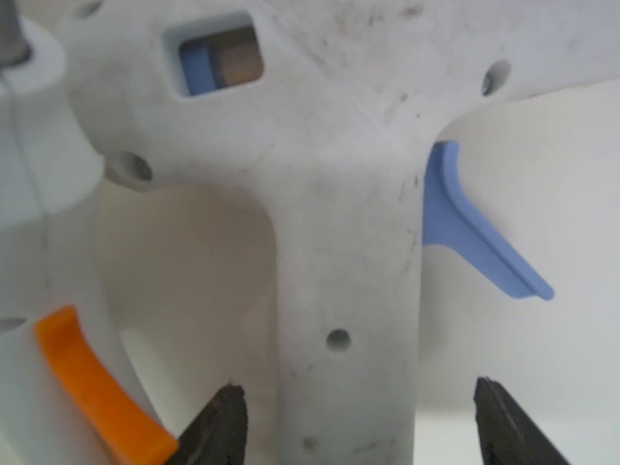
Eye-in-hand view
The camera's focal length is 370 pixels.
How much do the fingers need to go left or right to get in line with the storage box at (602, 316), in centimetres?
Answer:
Right 7.5 centimetres
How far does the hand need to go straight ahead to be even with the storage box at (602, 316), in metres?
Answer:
0.019 metres
